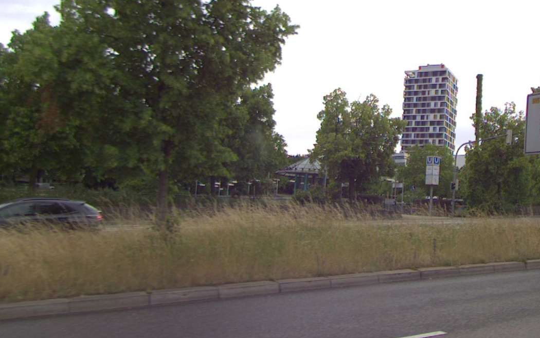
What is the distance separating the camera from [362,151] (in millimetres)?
36750

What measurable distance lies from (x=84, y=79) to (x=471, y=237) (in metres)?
8.54

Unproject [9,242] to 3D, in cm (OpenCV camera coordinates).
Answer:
(-455, 125, 955)

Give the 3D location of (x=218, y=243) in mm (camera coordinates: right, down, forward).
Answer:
(-891, 1275, 9187)

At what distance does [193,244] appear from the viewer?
9.06 meters

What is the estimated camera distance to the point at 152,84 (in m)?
10.7

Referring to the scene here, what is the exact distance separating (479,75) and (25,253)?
1635 inches

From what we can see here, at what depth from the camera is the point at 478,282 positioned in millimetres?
8385

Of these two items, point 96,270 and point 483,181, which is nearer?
point 96,270

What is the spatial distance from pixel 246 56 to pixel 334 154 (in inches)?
959

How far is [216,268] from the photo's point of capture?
8.65 m

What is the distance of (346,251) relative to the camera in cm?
971

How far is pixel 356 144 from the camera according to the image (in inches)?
1338

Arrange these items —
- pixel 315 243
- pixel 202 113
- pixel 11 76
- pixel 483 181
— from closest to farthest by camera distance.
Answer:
pixel 202 113 → pixel 315 243 → pixel 11 76 → pixel 483 181

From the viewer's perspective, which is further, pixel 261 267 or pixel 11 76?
pixel 11 76

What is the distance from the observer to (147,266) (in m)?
8.45

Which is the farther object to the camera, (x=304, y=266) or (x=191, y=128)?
(x=191, y=128)

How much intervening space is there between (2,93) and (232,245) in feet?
73.2

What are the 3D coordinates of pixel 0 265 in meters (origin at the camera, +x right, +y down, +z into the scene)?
(-3.92, 1.37, 7.98)

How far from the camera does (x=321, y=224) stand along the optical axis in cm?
1173

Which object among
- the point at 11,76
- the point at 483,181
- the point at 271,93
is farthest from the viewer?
the point at 483,181

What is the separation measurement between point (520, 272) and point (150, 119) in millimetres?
7561

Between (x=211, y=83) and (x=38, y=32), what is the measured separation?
385 cm
